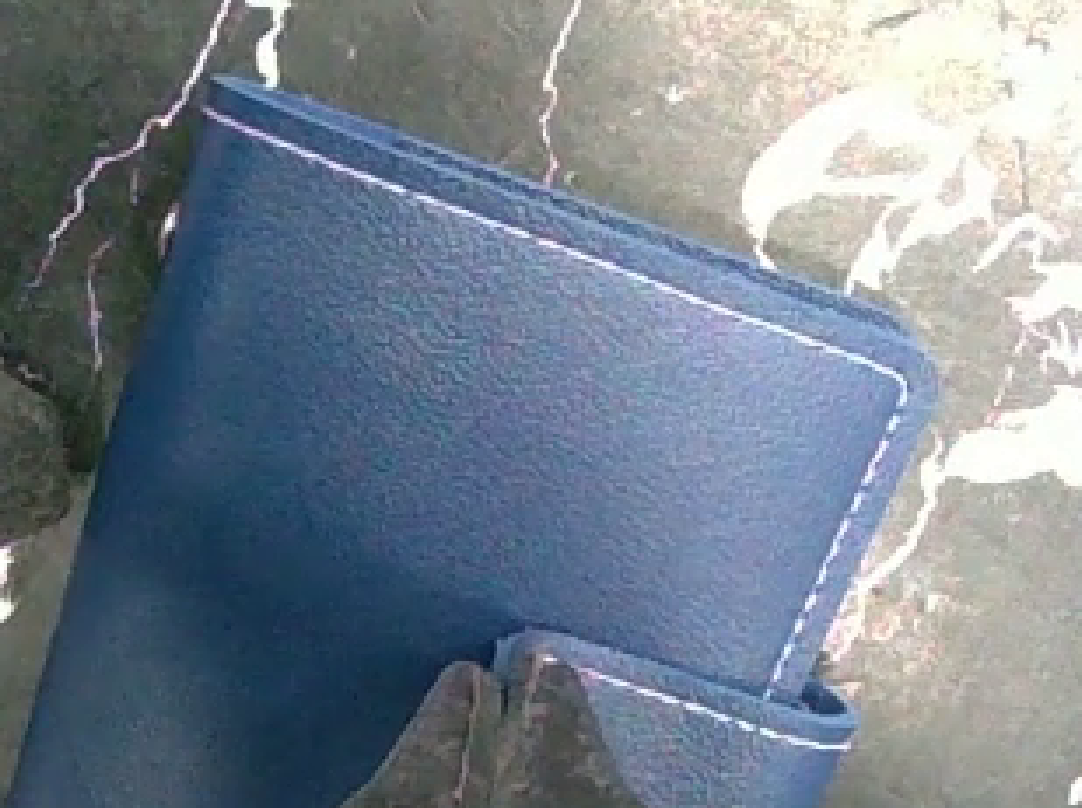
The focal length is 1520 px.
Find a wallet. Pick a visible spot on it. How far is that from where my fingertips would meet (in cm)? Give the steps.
Where the fingertips would meet: at (503, 699), depth ≈ 14.9 cm
Wallet: at (512, 435), depth ≈ 14.9 cm
Ahead = object depth − fingertip depth = 14.9 − 14.9 = 0.0 cm
Right of the fingertips ≈ 0.1 cm
Down from the fingertips ≈ -2.6 cm
Total distance = √(ahead² + right² + down²) = √(0.0² + 0.1² + (-2.6)²) = 2.6 cm
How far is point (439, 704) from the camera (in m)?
0.127
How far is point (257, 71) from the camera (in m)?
0.151
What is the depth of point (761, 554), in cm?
15.4
